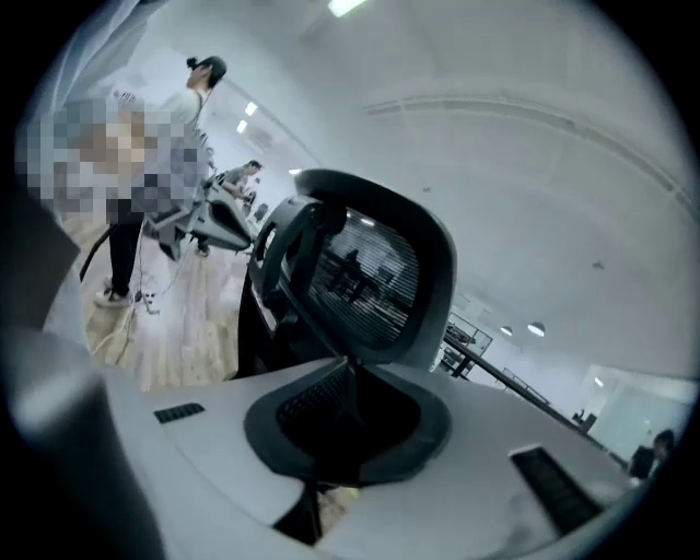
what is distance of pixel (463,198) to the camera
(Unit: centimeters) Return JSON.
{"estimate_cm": 233.5}
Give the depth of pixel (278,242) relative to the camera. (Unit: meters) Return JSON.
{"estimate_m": 0.154}
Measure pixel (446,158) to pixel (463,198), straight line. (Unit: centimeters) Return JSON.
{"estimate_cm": 76.5}
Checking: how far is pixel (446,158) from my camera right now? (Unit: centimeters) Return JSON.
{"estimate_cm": 193.2}
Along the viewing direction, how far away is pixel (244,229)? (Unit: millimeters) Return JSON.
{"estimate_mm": 245}
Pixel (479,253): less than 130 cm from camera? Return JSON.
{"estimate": false}
